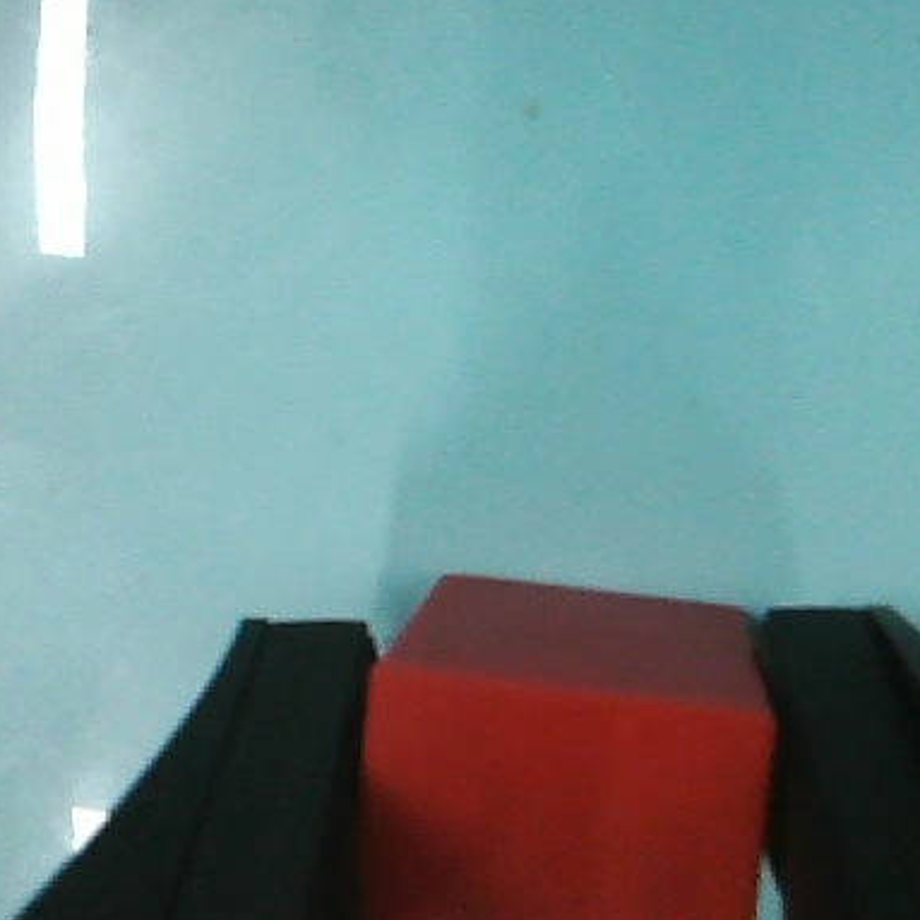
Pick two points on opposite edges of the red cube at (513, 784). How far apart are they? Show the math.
Real span ≈ 3.3 cm
Endpoints: (365, 781), (768, 791)
Apparent span = √((768 − 365)² + (791 − 781)²) = 403 px
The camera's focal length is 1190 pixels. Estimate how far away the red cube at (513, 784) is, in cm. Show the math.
Depth = focal length × real span / apparent span = 1190 × 3.3 / 403 = 9.7 cm
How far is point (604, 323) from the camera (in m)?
0.147
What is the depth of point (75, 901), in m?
0.076
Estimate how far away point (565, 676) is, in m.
0.100
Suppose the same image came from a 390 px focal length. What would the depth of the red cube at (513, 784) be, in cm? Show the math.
Depth = focal length × real span / apparent span = 390 × 3.3 / 403 = 3.2 cm
